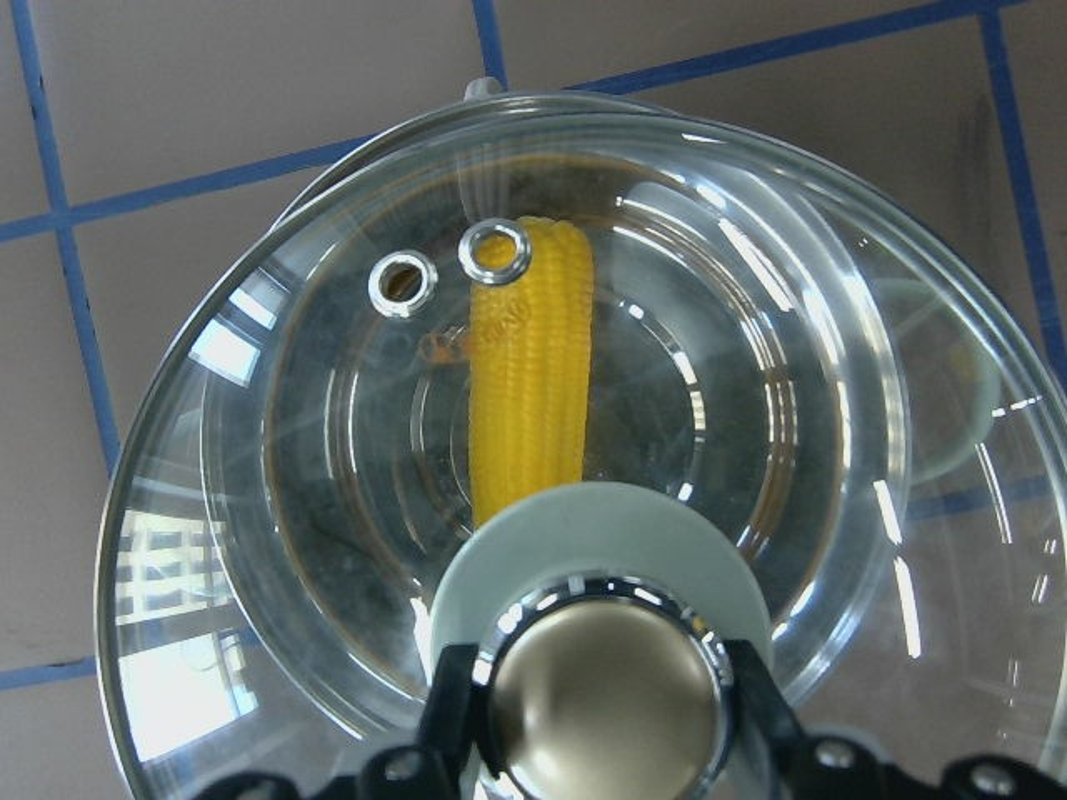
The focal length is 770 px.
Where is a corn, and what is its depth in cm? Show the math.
Pixel: (530, 340)
Endpoints: (471, 370), (589, 374)
Apparent size = sqrt((589 - 471)^2 + (374 - 370)^2) = 118 px
True size: about 3.6 cm
Distance = focal length * true size / apparent size = 770 * 3.6 / 118 = 23.5 cm
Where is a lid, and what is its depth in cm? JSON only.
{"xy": [527, 295], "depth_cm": 22.5}
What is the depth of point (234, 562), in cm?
21.7
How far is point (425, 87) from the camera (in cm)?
38.9
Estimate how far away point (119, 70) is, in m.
0.402
